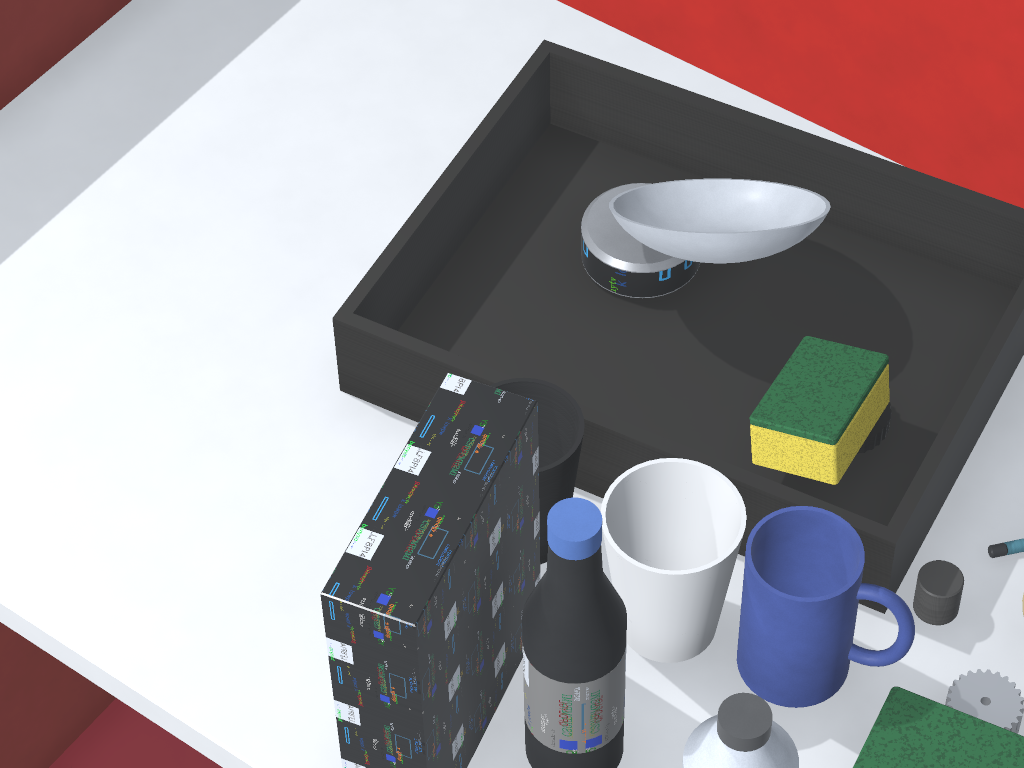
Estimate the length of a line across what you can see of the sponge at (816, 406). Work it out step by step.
True size ≈ 7.0 cm
Edge pixels: (774, 380), (865, 437)
Size in pixels = √((865 − 774)² + (437 − 380)²) = 107 px
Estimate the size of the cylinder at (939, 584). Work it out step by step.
True size ≈ 4.1 cm
Edge pixels: (932, 624), (944, 561)
Size in pixels = √((944 − 932)² + (624 − 561)²) = 64 px
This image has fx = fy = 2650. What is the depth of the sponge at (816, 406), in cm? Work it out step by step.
Depth = focal length × true size ÷ size in pixels = 2650 × 7.0 ÷ 107 = 173.4 cm
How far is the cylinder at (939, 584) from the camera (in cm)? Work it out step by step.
Depth = focal length × true size ÷ size in pixels = 2650 × 4.1 ÷ 64 = 169.8 cm
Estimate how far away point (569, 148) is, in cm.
194.0
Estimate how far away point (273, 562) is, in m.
1.709
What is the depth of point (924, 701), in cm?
159.0
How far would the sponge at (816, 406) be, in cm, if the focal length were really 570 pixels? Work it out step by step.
Depth = focal length × true size ÷ size in pixels = 570 × 7.0 ÷ 107 = 37.3 cm
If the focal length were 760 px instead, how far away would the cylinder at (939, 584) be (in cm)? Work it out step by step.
Depth = focal length × true size ÷ size in pixels = 760 × 4.1 ÷ 64 = 48.7 cm
